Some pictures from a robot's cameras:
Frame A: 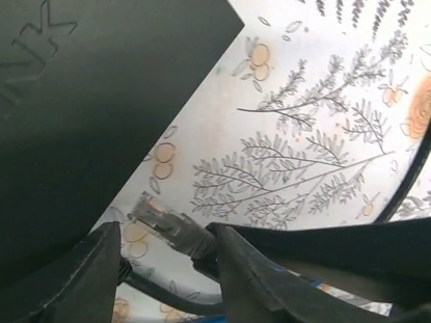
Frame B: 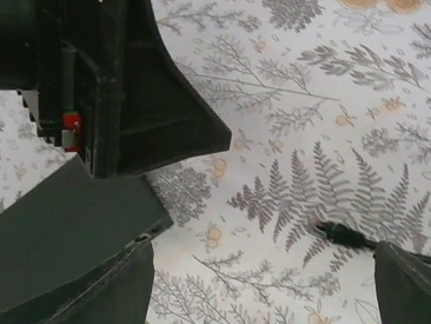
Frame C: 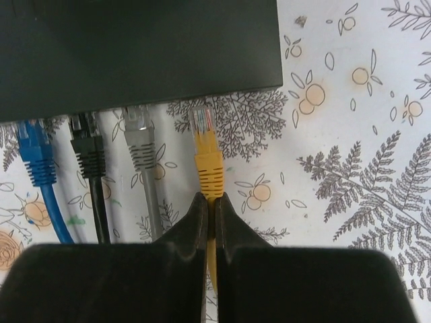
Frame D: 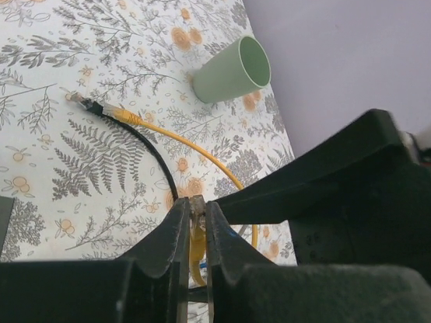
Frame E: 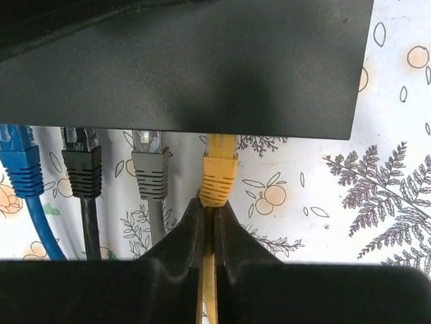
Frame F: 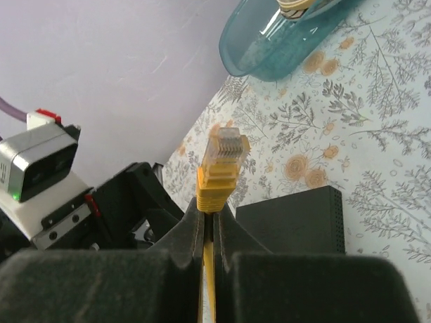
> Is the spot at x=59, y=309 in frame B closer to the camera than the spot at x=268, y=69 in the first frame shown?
yes
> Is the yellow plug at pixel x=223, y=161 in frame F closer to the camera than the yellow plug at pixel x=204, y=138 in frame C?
yes
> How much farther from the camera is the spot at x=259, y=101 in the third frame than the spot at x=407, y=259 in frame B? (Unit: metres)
0.023 m
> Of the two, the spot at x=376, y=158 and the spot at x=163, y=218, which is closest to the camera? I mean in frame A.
the spot at x=163, y=218
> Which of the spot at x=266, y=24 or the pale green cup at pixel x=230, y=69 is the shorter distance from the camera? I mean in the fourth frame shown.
the pale green cup at pixel x=230, y=69
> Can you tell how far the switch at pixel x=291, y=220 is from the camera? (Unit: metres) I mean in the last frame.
about 0.330 m
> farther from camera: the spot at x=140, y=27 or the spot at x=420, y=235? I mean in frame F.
the spot at x=140, y=27
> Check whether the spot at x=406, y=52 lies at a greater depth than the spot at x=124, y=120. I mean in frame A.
yes
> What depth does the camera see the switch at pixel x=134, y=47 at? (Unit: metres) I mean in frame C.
about 0.115 m
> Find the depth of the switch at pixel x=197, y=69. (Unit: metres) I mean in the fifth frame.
about 0.109 m
